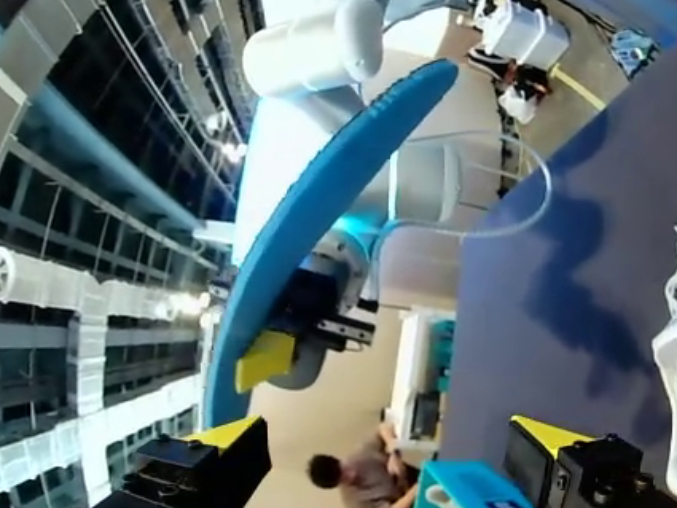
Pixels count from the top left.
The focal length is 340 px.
camera-to-spot at pixel (222,204) distance: 680 centimeters
the spot at pixel (222,204) to the spot at pixel (284,398) dist: 537 centimeters
the spot at pixel (477,257) / the spot at pixel (198,62) distance: 629 centimeters
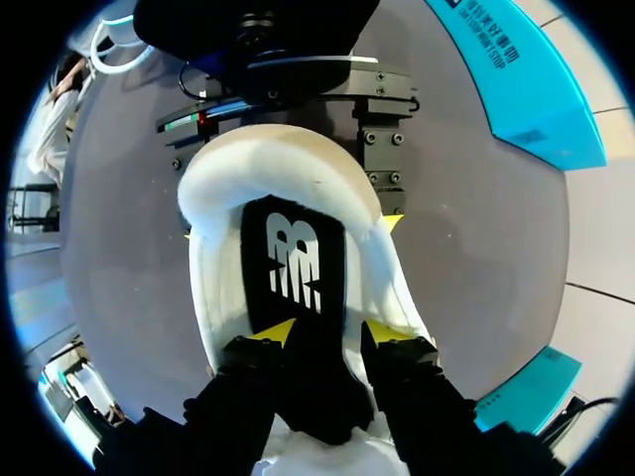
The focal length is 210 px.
camera-to-spot at pixel (229,352) distance: 7 centimeters
the spot at pixel (199,272) to the spot at pixel (337,127) dist: 14 centimeters
the spot at pixel (161,315) / the spot at pixel (229,352) distance: 14 centimeters
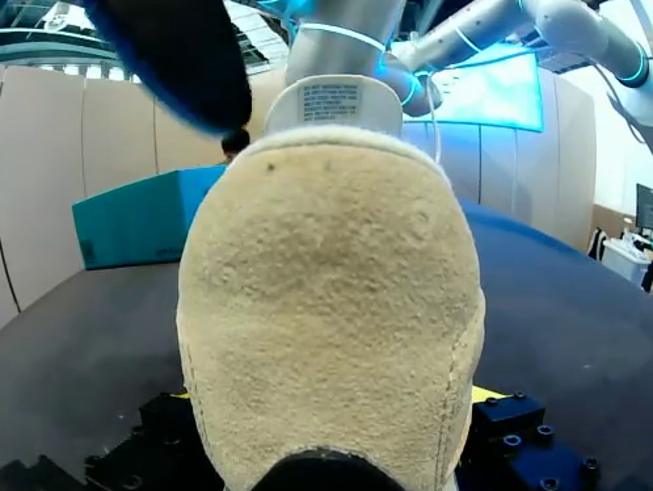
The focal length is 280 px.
camera-to-spot at pixel (523,84) distance: 128 centimeters
the spot at pixel (165,305) to the spot at pixel (561,288) dist: 43 centimeters
the spot at pixel (543,230) / the spot at pixel (462,120) distance: 128 centimeters
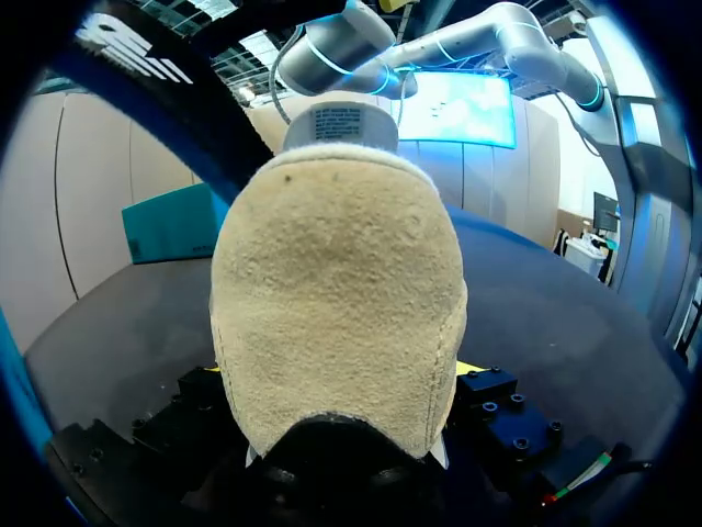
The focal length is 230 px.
camera-to-spot at pixel (519,231) distance: 201 centimeters
the spot at pixel (293,109) to the spot at pixel (536,210) dist: 293 centimeters
the spot at pixel (439,134) / the spot at pixel (519,231) distance: 138 centimeters
